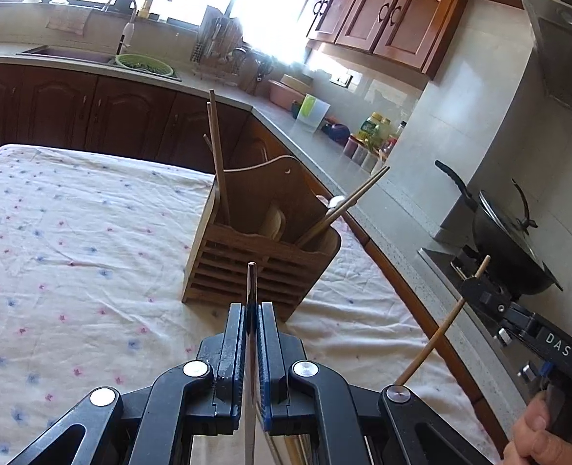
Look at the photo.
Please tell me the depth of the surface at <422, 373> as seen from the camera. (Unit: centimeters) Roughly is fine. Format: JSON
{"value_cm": 42}

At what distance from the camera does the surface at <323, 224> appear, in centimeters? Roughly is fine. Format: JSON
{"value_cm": 35}

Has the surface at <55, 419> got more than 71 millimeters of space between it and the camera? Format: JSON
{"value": true}

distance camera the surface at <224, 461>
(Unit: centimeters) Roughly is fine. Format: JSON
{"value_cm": 20}

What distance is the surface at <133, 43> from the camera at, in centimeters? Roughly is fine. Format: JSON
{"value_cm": 128}

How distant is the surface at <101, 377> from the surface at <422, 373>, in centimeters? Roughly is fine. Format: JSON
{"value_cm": 46}

